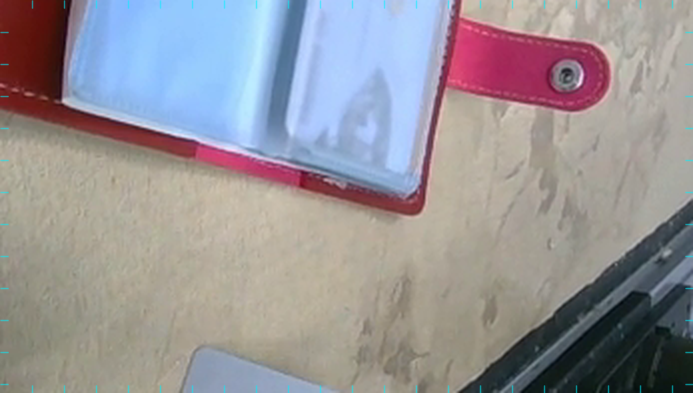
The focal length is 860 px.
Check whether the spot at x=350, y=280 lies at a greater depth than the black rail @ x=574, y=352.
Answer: no
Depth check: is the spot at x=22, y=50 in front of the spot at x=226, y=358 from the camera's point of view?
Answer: yes
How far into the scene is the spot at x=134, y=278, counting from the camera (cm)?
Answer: approximately 17.2 centimeters
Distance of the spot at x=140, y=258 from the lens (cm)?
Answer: approximately 17.3 centimeters
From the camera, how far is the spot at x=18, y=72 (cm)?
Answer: approximately 13.7 centimeters
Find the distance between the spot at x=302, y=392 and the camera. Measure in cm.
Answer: approximately 22.8 centimeters
